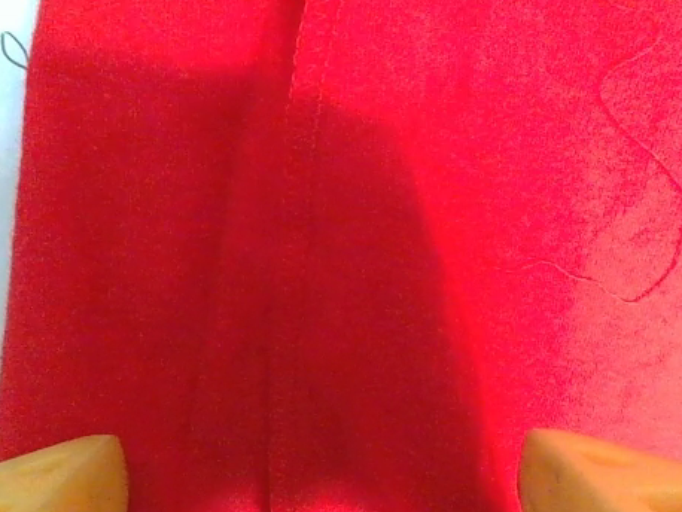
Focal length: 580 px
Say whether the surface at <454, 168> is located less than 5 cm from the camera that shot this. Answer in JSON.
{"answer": false}
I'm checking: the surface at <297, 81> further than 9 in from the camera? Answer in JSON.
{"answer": false}
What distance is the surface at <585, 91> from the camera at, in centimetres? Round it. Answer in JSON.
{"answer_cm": 11}
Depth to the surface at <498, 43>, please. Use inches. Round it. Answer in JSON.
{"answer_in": 4}
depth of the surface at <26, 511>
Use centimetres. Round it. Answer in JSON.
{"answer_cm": 7}
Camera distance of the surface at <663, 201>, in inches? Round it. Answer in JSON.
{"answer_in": 4}
